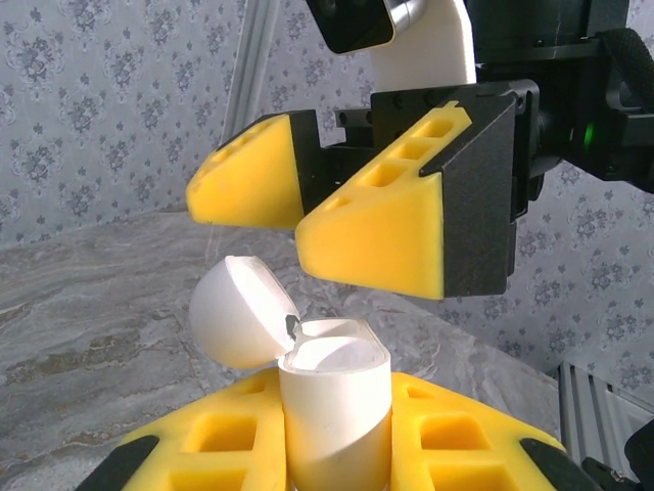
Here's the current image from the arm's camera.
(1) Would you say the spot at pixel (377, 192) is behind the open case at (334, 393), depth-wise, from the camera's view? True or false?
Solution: true
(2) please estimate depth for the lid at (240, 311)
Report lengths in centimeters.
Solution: 8.1
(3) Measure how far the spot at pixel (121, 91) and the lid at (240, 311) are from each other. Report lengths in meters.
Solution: 0.620
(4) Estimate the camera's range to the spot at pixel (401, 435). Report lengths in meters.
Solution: 0.067
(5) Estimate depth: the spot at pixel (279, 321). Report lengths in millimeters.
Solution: 83
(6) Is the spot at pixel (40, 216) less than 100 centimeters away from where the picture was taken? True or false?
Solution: true
